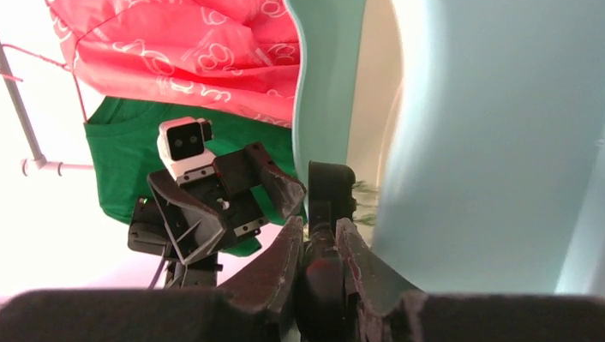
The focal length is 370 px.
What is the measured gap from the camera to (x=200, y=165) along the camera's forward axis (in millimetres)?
424

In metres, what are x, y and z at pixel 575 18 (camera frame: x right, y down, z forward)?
(0.084, -0.047, 0.109)

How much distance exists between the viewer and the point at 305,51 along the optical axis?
0.365 m

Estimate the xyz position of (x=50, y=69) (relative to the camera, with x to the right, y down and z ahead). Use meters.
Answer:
(-0.352, -0.142, 0.537)

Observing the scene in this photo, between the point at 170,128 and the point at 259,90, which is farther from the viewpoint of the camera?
the point at 259,90

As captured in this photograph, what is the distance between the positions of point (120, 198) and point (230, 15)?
1.012 ft

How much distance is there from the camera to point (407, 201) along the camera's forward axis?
0.430ft

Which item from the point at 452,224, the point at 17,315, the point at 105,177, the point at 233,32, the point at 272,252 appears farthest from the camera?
the point at 105,177

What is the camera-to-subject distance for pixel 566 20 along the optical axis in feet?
0.357

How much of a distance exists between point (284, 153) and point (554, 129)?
499mm

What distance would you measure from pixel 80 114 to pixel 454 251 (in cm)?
60.5

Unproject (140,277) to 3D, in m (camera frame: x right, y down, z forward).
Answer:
(-0.373, 0.245, 0.868)

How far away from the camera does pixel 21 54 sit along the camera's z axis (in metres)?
0.523

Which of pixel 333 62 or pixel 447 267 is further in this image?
pixel 333 62

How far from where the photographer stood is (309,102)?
38.9 cm

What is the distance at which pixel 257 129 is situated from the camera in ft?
1.937

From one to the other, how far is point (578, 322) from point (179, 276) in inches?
19.79

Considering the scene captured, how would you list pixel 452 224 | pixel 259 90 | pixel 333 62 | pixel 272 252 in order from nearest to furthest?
1. pixel 272 252
2. pixel 452 224
3. pixel 333 62
4. pixel 259 90

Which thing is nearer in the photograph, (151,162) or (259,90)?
(259,90)

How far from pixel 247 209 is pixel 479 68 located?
340 mm

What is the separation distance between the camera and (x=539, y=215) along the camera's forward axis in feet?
0.414

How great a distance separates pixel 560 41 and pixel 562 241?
0.069 metres

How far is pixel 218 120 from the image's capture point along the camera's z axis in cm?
56.9
